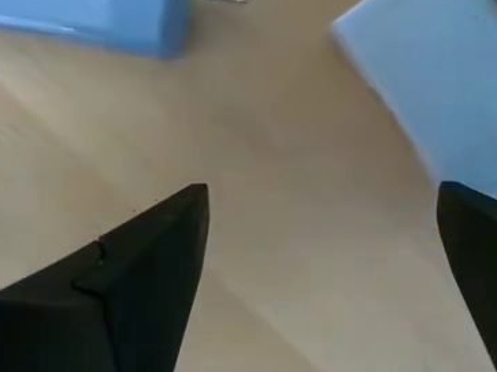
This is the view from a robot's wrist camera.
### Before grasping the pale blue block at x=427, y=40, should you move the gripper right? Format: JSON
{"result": true}

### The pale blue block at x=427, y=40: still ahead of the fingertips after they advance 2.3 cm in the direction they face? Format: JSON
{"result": false}

